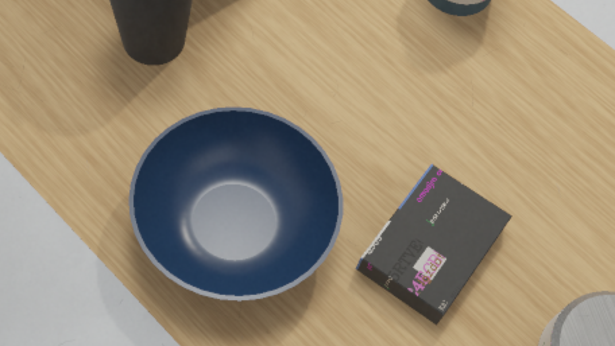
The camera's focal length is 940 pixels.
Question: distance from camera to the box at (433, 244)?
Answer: 25.0 in

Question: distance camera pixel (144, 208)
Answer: 24.3 in

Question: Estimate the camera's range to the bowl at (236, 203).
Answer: 25.6 in

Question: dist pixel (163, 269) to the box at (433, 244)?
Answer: 7.2 in

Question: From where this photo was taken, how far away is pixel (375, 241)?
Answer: 24.8 in

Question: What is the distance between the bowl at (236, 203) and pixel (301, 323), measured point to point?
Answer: 3.8 in

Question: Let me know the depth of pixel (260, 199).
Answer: 25.8 in

